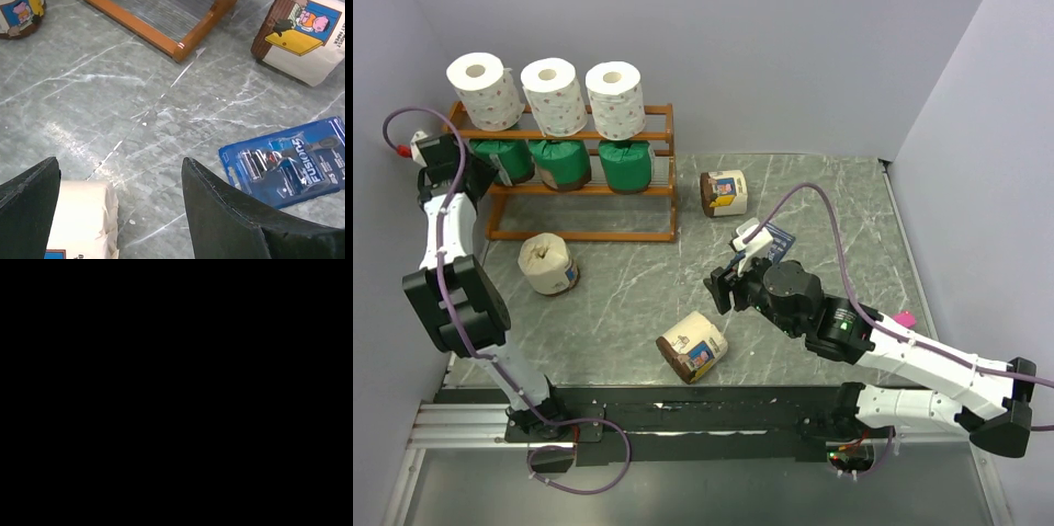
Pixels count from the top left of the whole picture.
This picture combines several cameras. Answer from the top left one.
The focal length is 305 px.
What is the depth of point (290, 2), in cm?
41.2
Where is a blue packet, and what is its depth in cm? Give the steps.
Pixel: (298, 164)
Opposite edges: (286, 129), (305, 201)
Apparent span = sqrt((305 - 286)^2 + (201 - 129)^2) = 74 px
True span: about 10.3 cm
Depth = focal length * true span / apparent span = 305 * 10.3 / 74 = 42.5 cm
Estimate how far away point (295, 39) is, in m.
0.410
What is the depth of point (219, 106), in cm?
46.6
